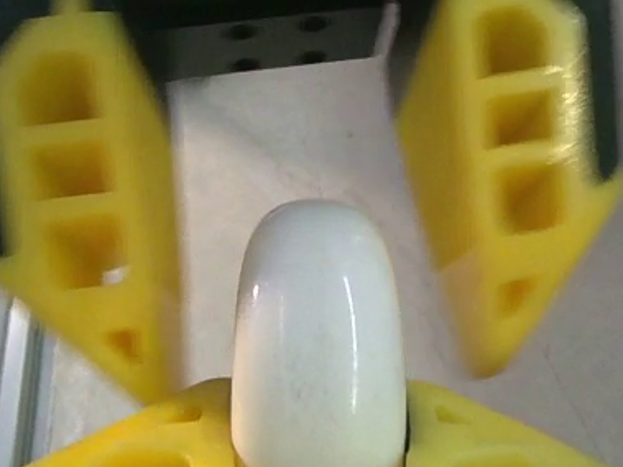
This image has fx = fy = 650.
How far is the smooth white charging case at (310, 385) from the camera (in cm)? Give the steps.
True size ~ 1.9 cm
Edges: (230, 385), (406, 385)
Size in the image = 406 - 230 = 176 px
Distance from the camera = focal length * true size / size in the image = 650 * 1.9 / 176 = 7.0 cm
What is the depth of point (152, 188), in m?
0.10
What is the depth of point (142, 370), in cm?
9.6
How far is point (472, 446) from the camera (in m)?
0.07
